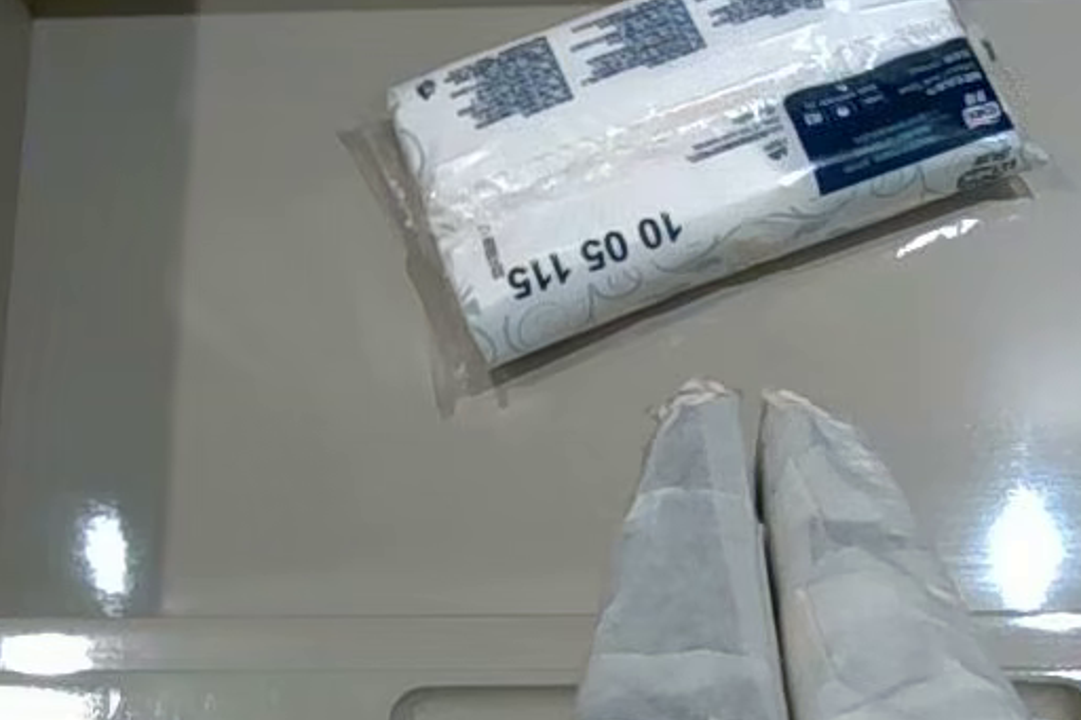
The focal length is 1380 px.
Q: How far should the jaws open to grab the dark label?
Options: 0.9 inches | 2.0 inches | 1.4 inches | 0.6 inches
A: 1.4 inches
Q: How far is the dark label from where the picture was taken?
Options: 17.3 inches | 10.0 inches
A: 17.3 inches
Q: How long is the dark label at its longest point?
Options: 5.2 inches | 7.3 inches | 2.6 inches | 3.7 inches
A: 2.6 inches
